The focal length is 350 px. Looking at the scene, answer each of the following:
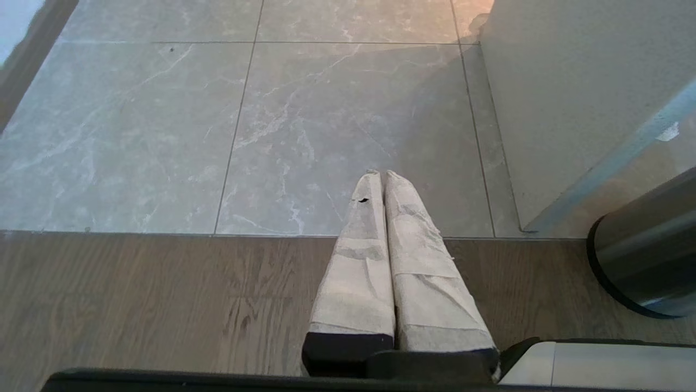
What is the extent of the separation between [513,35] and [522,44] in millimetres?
62

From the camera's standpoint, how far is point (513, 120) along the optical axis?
82.1cm

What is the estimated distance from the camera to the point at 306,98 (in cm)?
95.3

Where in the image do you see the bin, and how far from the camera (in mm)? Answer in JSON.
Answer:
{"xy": [647, 256], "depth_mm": 625}

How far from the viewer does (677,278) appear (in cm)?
60.4

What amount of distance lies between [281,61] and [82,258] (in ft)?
2.293

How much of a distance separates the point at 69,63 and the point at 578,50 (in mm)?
1267

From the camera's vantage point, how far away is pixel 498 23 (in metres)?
0.910

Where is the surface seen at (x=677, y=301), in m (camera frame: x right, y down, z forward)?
(0.596, 0.177, 0.630)

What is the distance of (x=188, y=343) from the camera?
0.671 meters

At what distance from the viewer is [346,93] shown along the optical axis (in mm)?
961

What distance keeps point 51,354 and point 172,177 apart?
411mm

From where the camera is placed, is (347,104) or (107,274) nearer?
(107,274)

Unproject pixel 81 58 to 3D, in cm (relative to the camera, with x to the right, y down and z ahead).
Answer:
(-77.1, -41.9, 102.1)

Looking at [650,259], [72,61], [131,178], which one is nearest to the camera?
[650,259]

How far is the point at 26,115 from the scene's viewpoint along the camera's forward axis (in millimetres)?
922

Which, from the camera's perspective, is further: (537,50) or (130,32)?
(130,32)

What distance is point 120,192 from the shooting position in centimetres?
81.9
